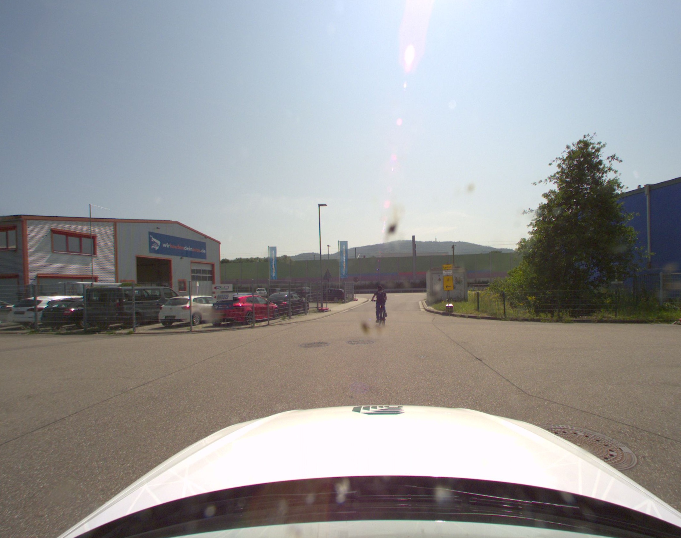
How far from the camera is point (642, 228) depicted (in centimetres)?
1697

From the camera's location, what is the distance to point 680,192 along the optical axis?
564 inches

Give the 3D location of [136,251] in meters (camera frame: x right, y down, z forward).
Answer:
(-18.60, -1.49, 31.00)

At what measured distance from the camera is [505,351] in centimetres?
667

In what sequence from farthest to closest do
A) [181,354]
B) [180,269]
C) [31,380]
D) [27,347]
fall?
[180,269]
[27,347]
[181,354]
[31,380]

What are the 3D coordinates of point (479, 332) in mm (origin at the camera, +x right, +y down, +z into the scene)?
(4680, 2084, 9747)

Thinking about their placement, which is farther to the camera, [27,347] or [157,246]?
[157,246]

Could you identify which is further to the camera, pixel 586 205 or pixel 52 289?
pixel 52 289

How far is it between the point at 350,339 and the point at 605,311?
1394 cm

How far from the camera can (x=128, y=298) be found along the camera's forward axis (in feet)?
46.2

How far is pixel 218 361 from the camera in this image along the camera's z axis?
684 cm

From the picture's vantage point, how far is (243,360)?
6.78 m

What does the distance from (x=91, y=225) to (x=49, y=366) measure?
24519mm

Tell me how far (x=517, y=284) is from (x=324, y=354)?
1747 cm

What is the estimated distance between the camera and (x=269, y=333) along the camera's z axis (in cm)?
1136

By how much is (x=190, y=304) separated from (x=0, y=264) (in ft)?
58.3

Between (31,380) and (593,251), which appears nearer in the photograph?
(31,380)

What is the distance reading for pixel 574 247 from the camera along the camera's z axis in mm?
15153

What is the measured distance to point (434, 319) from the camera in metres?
14.2

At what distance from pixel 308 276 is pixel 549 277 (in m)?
51.8

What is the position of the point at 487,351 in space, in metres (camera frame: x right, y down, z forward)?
(3.46, 1.90, 6.77)

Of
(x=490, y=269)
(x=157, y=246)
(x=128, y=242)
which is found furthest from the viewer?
(x=490, y=269)

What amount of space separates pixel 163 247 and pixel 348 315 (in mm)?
24879
